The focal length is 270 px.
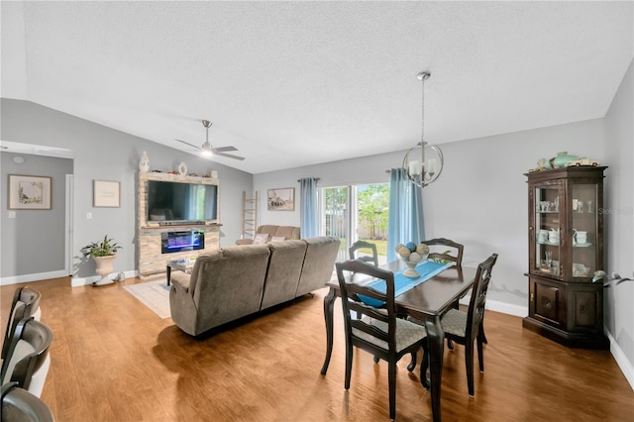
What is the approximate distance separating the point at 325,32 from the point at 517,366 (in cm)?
340

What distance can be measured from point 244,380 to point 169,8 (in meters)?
3.14

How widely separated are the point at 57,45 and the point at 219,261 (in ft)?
9.56

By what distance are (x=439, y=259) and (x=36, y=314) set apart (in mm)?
3593

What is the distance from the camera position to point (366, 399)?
2062mm

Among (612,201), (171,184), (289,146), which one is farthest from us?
(171,184)

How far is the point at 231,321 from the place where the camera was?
10.9ft

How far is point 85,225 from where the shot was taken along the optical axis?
202 inches

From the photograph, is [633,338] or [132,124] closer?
[633,338]

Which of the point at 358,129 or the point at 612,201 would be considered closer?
the point at 612,201

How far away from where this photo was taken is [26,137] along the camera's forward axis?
455cm

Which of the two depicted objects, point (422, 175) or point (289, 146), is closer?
point (422, 175)

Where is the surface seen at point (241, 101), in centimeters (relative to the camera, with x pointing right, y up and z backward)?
(-100, 145, -359)

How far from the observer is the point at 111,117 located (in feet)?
16.0

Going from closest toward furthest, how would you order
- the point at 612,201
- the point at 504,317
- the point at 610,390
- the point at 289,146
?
the point at 610,390
the point at 612,201
the point at 504,317
the point at 289,146

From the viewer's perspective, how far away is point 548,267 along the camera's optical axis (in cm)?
310

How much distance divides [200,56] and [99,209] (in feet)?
14.0

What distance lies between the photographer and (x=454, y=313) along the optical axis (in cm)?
242

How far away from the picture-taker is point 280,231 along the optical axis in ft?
21.3

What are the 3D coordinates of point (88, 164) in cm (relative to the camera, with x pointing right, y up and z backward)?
(-435, 88, -516)

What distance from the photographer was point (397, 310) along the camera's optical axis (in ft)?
6.53

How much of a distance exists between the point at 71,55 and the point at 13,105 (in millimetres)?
2613

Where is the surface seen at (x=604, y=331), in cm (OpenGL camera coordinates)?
(305, -127, -287)
